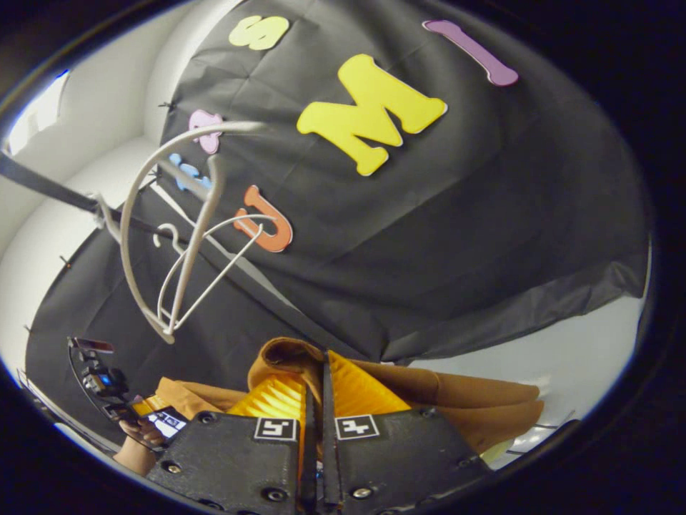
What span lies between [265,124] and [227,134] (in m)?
0.183

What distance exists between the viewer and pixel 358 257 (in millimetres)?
857

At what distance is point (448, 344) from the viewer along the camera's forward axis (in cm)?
101.3

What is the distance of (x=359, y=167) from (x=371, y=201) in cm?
12.3

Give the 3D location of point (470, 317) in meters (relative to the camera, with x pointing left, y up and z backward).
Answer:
(-0.603, -0.304, -0.916)

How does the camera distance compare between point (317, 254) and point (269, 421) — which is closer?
point (269, 421)

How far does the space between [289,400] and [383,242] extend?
2.339ft

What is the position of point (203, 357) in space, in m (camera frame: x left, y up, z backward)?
(0.788, -0.664, -1.023)

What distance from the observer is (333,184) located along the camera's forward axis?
2.212 ft

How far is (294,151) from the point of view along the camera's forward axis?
63.0cm

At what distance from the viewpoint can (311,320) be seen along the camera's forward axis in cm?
107.9

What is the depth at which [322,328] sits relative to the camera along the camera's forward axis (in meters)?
1.080

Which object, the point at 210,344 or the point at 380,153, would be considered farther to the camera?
the point at 210,344

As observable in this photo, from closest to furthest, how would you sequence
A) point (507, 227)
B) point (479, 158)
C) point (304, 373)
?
point (304, 373)
point (479, 158)
point (507, 227)

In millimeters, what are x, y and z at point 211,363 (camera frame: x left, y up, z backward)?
(746, -710, -1043)

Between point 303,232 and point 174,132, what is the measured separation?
0.846 metres

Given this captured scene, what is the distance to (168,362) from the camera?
834 millimetres

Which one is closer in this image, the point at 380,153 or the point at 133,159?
the point at 380,153

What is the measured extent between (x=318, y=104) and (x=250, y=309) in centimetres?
98.1

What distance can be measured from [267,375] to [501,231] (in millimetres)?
722

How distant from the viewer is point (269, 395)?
87mm

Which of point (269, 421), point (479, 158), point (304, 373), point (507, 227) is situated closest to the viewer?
point (269, 421)

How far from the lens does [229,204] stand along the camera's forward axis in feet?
2.915
